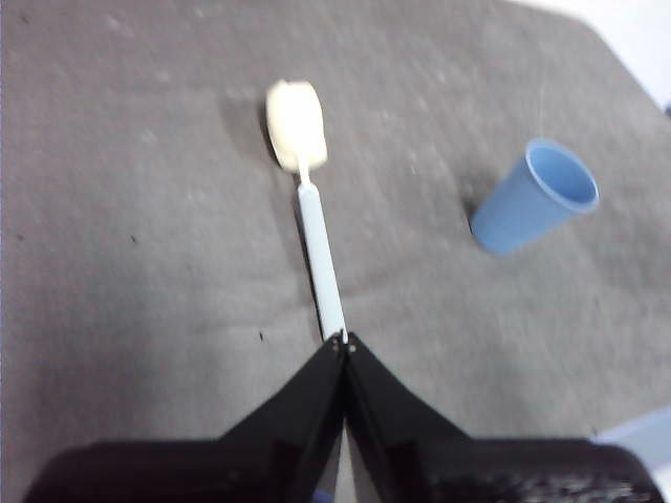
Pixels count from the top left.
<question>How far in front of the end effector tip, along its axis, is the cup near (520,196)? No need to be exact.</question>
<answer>The cup near (520,196) is 0.32m ahead.</answer>
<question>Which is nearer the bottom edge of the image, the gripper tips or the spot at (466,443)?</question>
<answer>The spot at (466,443) is nearer the bottom of the image than the gripper tips.</answer>
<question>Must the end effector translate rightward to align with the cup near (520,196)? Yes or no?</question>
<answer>Yes.</answer>
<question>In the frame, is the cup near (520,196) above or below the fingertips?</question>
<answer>In the frame, the cup near (520,196) is above the fingertips.</answer>
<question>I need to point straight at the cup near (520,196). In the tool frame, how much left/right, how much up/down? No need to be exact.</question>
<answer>Shift 0.16m to the right and 0.03m down.</answer>
